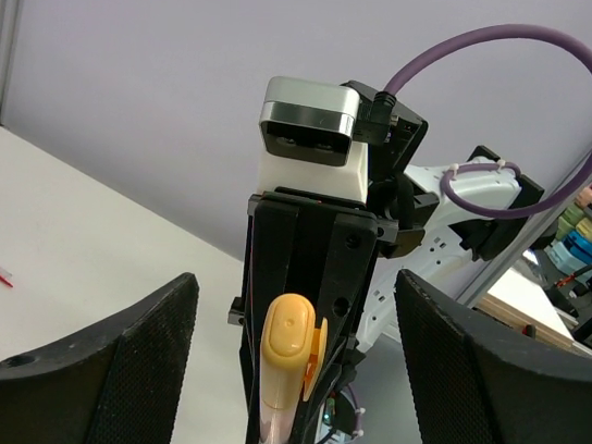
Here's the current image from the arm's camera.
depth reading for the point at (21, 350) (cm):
49
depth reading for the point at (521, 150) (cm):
72
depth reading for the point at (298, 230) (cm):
22
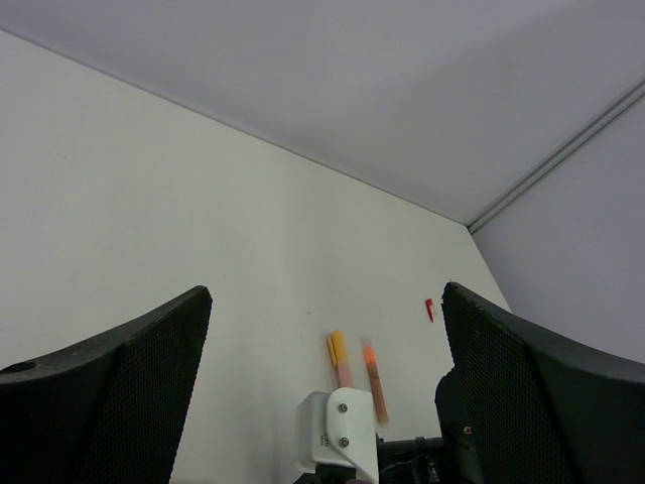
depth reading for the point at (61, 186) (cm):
42
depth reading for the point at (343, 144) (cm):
81
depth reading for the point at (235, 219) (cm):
55
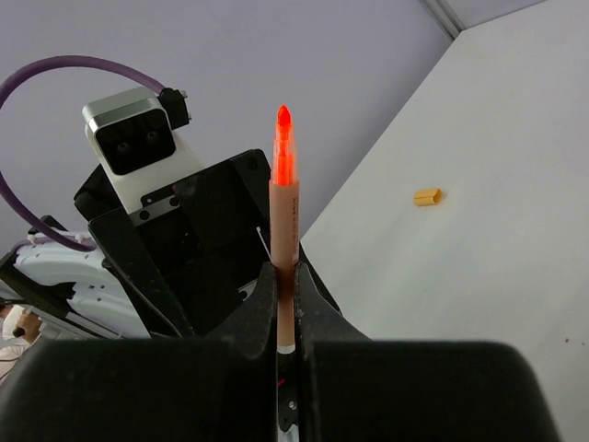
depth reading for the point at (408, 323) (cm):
42
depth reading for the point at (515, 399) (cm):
3
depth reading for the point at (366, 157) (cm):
78
